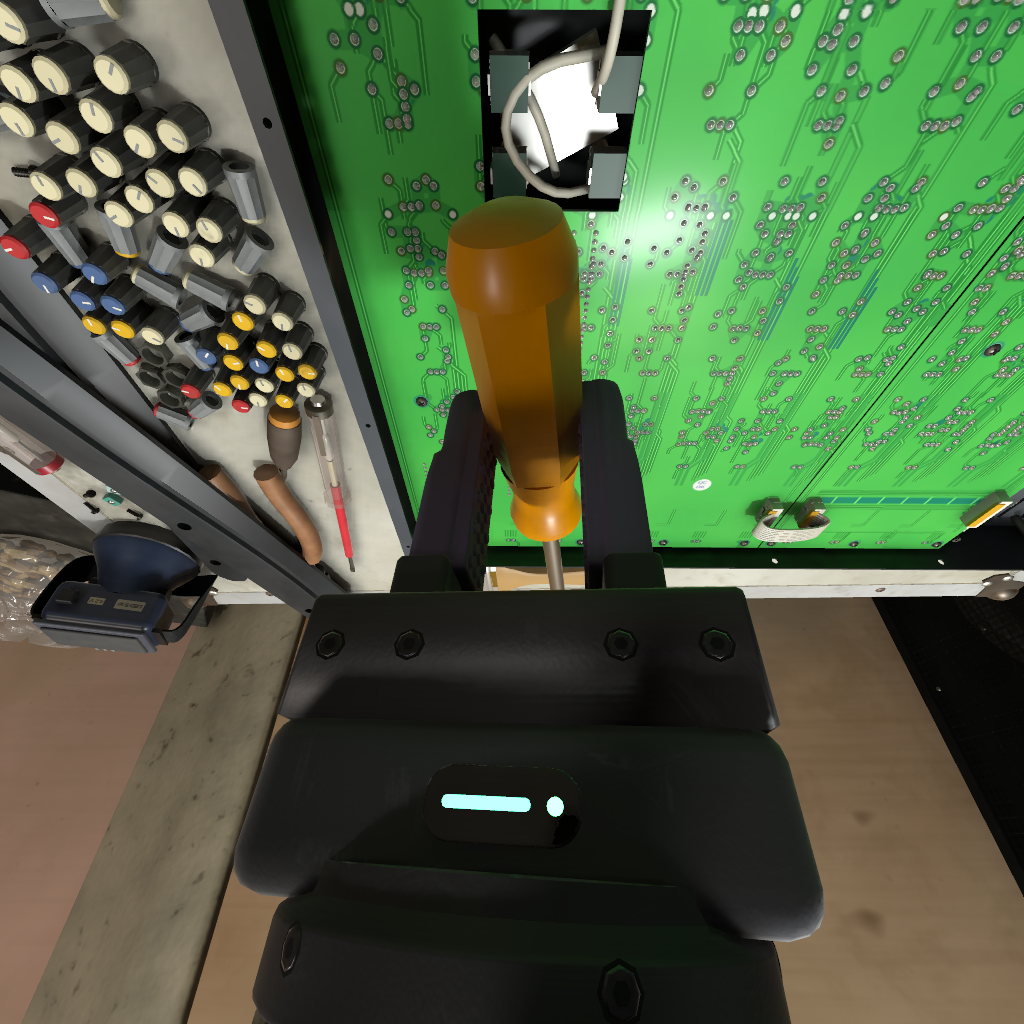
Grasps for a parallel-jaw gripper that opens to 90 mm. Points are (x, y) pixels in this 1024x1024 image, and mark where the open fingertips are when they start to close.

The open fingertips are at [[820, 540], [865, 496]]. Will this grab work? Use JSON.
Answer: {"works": false, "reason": "misses"}

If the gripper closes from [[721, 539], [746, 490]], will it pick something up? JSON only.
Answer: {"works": false, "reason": "misses"}

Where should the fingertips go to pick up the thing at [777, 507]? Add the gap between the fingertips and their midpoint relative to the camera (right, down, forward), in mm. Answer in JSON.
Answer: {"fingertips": [[712, 517], [856, 512]], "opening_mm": 79, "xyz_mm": [153, 2, 258]}

